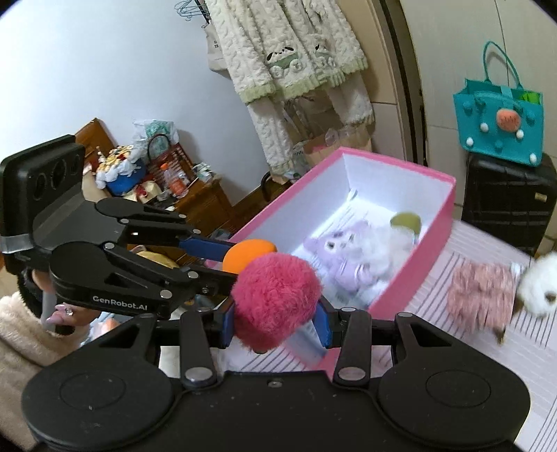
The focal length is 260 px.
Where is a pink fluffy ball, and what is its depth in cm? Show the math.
Pixel: (277, 292)
Opposite edges: (246, 267), (296, 328)
Span in the image = sqrt((296 - 246)**2 + (328 - 267)**2) = 79 px
True span ~ 4.1 cm
Distance = focal length * true span / span in the image = 260 * 4.1 / 79 = 13.5 cm
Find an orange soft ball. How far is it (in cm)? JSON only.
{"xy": [244, 251], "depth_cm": 19.7}
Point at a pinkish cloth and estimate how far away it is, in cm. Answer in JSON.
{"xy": [480, 295], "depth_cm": 22.8}
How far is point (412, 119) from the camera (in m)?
0.69
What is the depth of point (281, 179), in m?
1.55
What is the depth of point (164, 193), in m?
1.13
